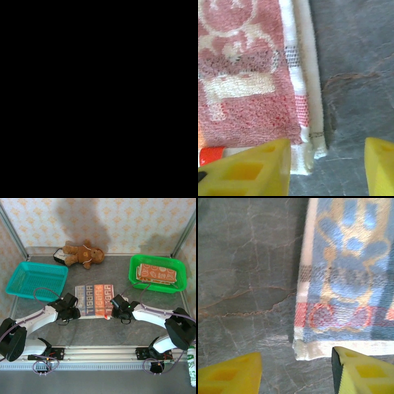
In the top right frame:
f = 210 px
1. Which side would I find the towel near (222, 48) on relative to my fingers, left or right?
Left.
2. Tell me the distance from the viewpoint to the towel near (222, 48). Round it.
5in.
